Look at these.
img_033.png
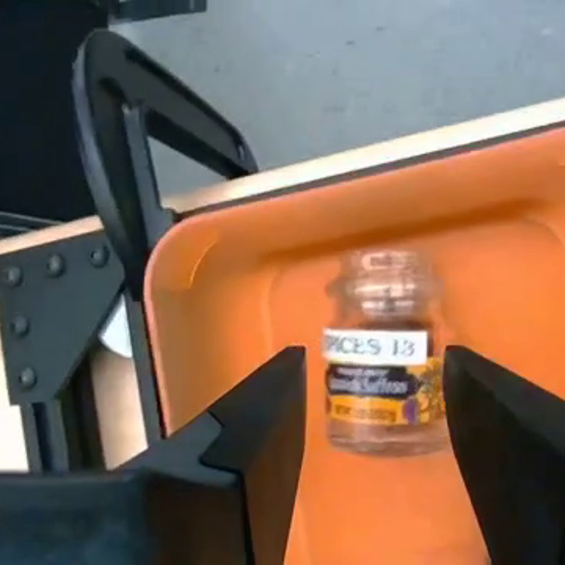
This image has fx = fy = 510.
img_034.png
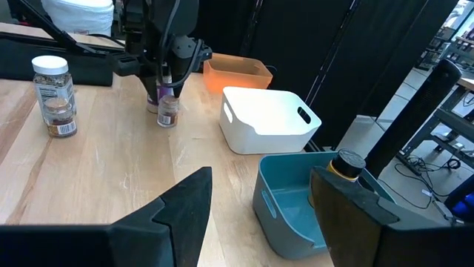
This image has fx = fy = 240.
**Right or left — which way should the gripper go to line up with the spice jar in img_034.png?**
left

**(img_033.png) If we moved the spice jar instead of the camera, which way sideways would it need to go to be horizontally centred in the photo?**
left

